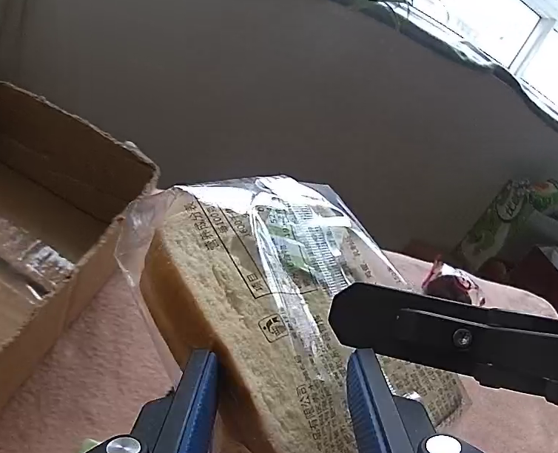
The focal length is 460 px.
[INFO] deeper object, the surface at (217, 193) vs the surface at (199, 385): the surface at (217, 193)
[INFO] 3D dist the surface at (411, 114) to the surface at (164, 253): 81 cm
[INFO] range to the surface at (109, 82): 71 cm
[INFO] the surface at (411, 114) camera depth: 85 cm
